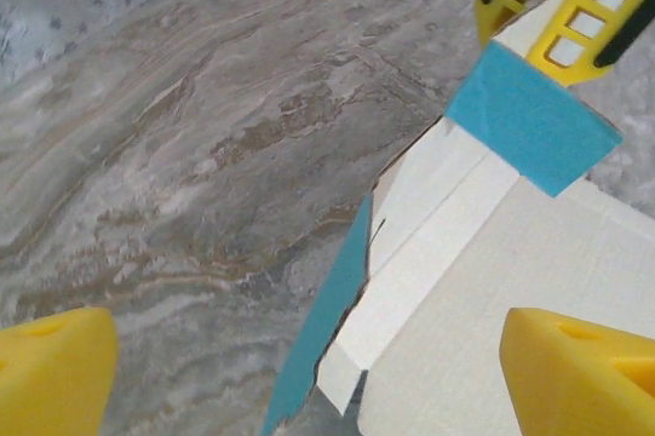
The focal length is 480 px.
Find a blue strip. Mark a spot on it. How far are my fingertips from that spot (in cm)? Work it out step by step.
Where the fingertips would meet: at (308, 335), depth ≈ 9.3 cm
Blue strip: at (509, 104), depth ≈ 11.1 cm
Forward = object depth - fingertip depth = 11.1 - 9.3 = 1.8 cm
Right of the fingertips ≈ 4.7 cm
Down from the fingertips ≈ -4.7 cm
Straight-line distance = √(forward² + right² + down²) = √(1.8² + 4.7² + (-4.7)²) = 6.9 cm
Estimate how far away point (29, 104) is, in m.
0.399
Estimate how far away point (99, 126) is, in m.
0.379
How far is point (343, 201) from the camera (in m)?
0.324
